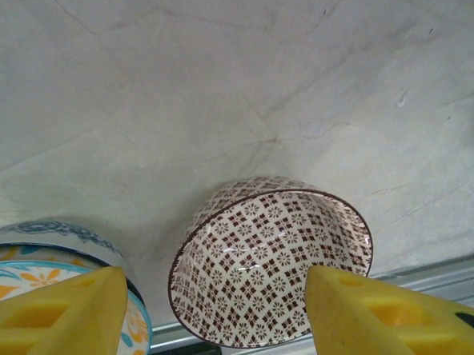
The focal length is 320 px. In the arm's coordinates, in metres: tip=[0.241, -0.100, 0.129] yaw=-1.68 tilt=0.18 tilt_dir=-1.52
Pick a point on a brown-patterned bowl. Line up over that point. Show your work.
Brown-patterned bowl: pixel (274, 271)
Where the gripper would land: (181, 147)
Gap right in the image ≈ 0.061 m
Gap up in the image ≈ -0.094 m
Image right, in the arm's axes = (cos(yaw), sin(yaw)) = (cos(-1.68), sin(-1.68)) = (-0.109, -0.994)
Image up, in the arm's axes = (-sin(yaw), cos(yaw)) = (0.994, -0.109)
Move = gap right × image right + gap up × image up = 0.061 × (-0.109, -0.994) + (-0.094) × (0.994, -0.109) = (-0.100, -0.050) m
Goal = tip + move = (0.241, -0.100) + (-0.100, -0.050) = (0.141, -0.150) m
Distance to move = √((-0.100)² + (-0.050)²) = 0.112 m
Lined up before the move (within 0.02 m)? 0.112 ≥ 0.02, so no
